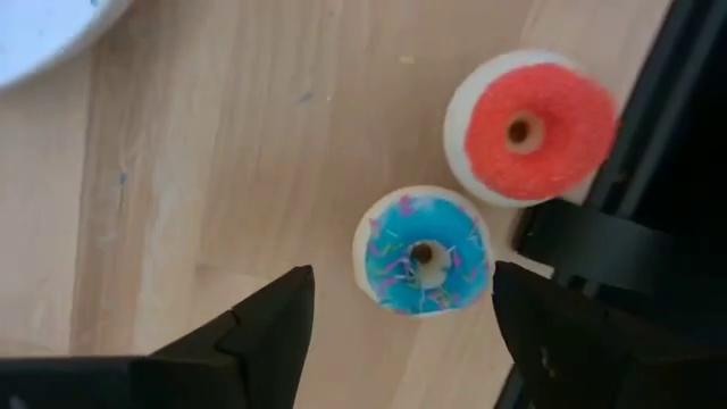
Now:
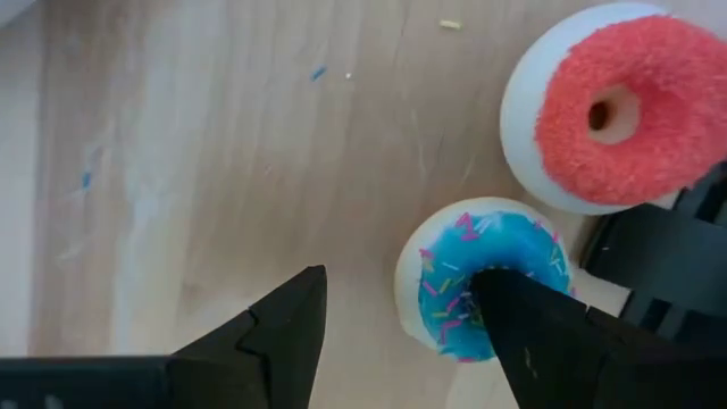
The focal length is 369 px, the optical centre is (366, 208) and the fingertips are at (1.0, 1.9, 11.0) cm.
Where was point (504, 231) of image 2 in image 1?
[435, 211]
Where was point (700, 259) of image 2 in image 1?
[606, 244]
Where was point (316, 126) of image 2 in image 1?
[303, 137]
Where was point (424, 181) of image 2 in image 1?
[386, 175]
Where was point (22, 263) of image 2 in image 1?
[70, 247]
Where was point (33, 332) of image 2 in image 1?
[76, 308]
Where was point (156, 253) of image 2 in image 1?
[176, 239]
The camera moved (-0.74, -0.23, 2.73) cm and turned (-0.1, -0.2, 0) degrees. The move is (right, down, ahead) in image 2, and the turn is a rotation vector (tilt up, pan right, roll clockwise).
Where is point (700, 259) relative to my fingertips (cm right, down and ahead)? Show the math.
In image 1: (606, 244)
Lens distortion: small
With the camera's turn undone = (606, 244) rotated by (0.1, 0.2, 0) degrees = (608, 243)
Parallax in x = 608 − 700 = -92 px
Pixels from centre = 608 − 366 = 242 px
Depth = (focal length × move right − pixels from centre × move ahead) / parallax = (369 × (-0.74) − 242 × 2.73) / (-92) = (-273.06 − 660.66) / (-92) = -933.72 / (-92) = 10.1 cm
Right of the camera = (x − centre x) × depth / focal length = (700 − 366) × 10.1 / 369 = 9.1 cm
Down from the camera = (y − centre y) × depth / focal length = (259 − 208) × 10.1 / 369 = 1.4 cm
From the fingertips = (right, down, depth) − fingertips = (9.1, 1.4, 10.1) − (1.0, 1.9, 11.0) = (8.1, -0.5, -0.9) cm
Between the fingers? no
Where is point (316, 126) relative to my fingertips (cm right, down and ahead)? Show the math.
In image 1: (303, 137)
Lens distortion: small, but there's too little parallax to triangulate reliably
Depth by eye ≈ 9.7 cm
Right of the camera = (x − centre x) × depth / focal length = (316 − 366) × 9.7 / 369 = -1.3 cm
Down from the camera = (y − centre y) × depth / focal length = (126 − 208) × 9.7 / 369 = -2.2 cm
From the fingertips = (right, down, depth) − fingertips = (-1.3, -2.2, 9.7) − (1.0, 1.9, 11.0) = (-2.3, -4.1, -1.3) cm
Between the fingers? no
